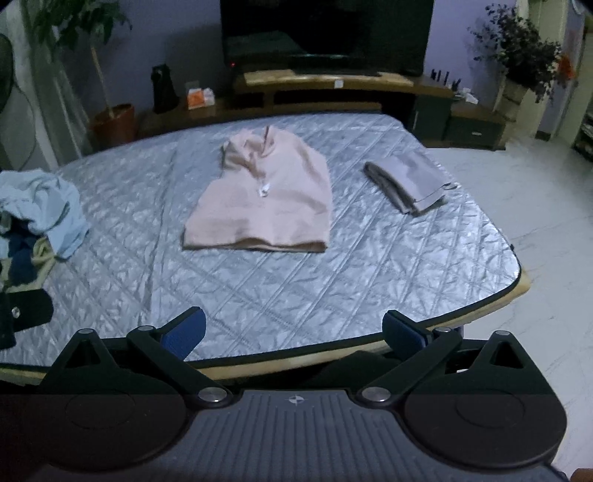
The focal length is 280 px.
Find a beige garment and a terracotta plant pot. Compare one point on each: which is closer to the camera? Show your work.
Beige garment: at (270, 200), depth ≈ 49.2 cm
Terracotta plant pot: at (116, 131), depth ≈ 99.1 cm
Depths: 49.2 < 99.1
Closer to the camera: beige garment
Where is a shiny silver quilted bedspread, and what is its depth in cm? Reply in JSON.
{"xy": [431, 265], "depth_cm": 40.9}
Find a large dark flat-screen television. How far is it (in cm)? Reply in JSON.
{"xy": [381, 36], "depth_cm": 106.2}
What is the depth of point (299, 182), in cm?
53.5
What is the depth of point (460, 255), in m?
0.42
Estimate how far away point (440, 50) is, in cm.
131.4
